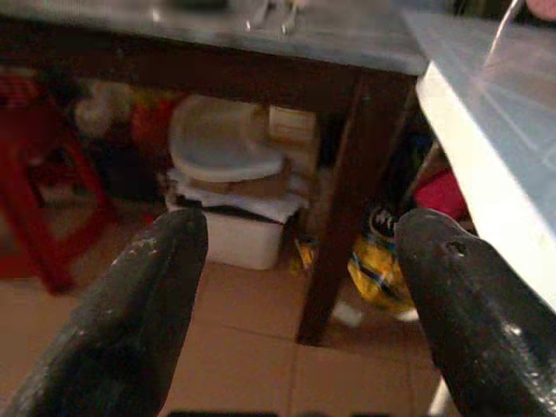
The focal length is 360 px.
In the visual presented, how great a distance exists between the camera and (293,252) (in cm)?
106.1

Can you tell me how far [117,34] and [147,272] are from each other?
491 mm

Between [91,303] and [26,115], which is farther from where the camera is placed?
[26,115]

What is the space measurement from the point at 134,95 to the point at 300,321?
0.870 m

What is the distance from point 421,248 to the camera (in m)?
0.086

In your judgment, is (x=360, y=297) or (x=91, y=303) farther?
(x=360, y=297)

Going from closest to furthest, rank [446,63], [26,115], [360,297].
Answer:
[446,63], [26,115], [360,297]

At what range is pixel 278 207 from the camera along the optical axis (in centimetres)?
89.6

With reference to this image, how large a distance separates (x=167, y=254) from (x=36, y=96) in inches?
38.42

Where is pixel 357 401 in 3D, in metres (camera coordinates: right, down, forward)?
(0.173, 0.425, 0.783)

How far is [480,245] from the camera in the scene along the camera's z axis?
74mm

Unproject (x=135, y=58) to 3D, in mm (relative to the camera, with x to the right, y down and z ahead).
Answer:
(-196, -206, 478)

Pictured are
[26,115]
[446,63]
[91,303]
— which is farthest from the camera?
[26,115]

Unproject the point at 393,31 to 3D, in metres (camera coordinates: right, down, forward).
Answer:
(0.153, -0.239, 0.469)

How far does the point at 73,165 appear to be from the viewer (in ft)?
3.135

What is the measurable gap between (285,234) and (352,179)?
433mm

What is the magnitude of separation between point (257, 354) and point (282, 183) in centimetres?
43.7

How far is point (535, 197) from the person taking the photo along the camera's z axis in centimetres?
19.3

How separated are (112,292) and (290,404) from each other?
0.810 m

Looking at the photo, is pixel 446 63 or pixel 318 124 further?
pixel 318 124

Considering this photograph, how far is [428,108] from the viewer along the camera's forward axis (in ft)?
1.233

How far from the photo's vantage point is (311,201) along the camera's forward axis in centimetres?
92.9

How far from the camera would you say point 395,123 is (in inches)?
18.75
